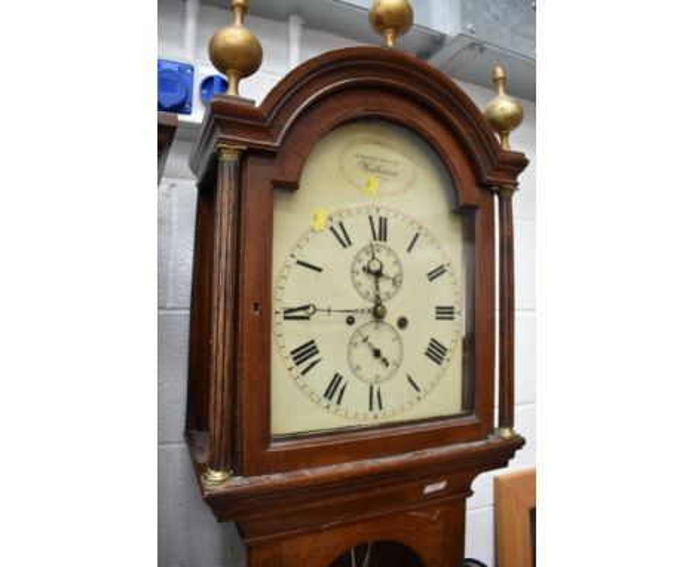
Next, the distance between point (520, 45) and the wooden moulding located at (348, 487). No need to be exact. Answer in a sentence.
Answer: The distance separating point (520, 45) and the wooden moulding located at (348, 487) is roughly 98 centimeters.
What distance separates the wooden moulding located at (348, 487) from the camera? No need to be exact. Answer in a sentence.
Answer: As far as I can tell, the wooden moulding located at (348, 487) is 82 centimeters from the camera.
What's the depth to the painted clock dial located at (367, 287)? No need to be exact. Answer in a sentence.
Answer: Along the camera's viewing axis, the painted clock dial located at (367, 287) is 88 centimeters out.
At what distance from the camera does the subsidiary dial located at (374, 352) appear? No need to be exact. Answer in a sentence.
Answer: The depth of the subsidiary dial located at (374, 352) is 88 centimeters.
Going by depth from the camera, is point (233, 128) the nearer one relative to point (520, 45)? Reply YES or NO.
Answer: YES
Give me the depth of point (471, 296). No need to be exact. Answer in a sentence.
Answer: The distance between the lens and point (471, 296) is 94 centimeters.
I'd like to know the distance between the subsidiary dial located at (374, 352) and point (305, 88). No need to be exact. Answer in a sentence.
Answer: Measured point to point, the subsidiary dial located at (374, 352) and point (305, 88) are 37 centimeters apart.
